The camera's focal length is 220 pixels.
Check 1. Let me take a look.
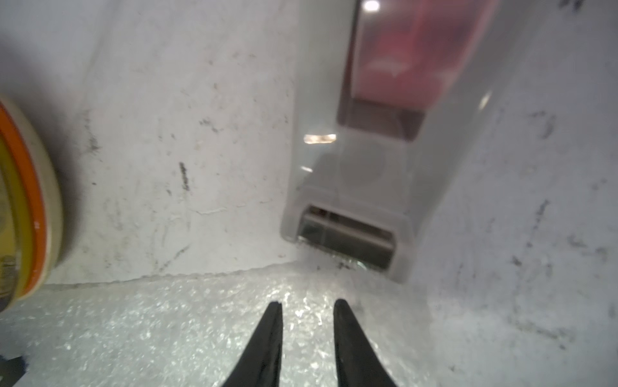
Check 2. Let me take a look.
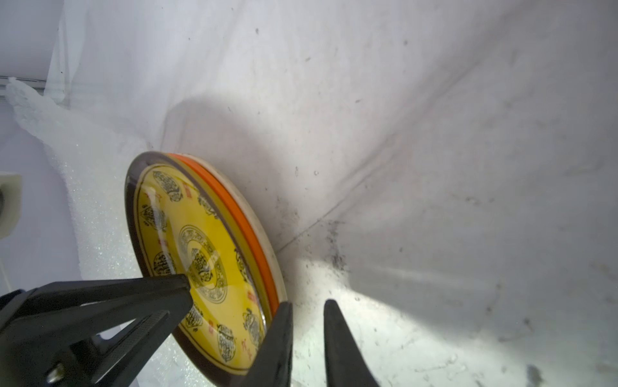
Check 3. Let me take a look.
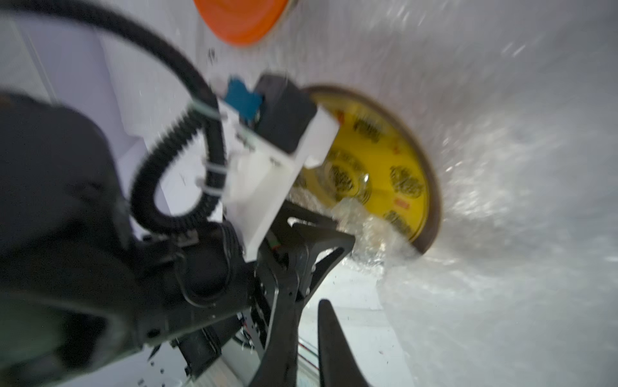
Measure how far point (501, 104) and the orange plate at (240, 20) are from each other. About 204 mm.
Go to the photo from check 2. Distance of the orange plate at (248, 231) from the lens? About 104 mm.
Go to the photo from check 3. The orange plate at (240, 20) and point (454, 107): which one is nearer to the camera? Point (454, 107).
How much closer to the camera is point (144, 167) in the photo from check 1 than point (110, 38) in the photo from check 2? 64 mm.
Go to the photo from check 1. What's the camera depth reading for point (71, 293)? About 178 mm.
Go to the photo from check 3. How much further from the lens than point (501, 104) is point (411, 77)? About 23 mm.
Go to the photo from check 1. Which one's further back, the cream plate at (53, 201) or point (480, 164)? The cream plate at (53, 201).
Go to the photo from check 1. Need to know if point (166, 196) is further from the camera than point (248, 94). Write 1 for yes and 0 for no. 1
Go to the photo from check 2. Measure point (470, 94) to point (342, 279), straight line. About 82 mm.
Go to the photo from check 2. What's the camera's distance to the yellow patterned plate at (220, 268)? About 143 mm.
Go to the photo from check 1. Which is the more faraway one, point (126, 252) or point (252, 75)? Point (126, 252).
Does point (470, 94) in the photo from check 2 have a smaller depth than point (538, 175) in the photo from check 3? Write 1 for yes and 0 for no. 1
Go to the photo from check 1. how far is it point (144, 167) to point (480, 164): About 173 mm.
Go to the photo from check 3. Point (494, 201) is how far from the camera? About 135 mm.
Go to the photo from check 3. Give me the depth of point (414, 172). About 152 mm.
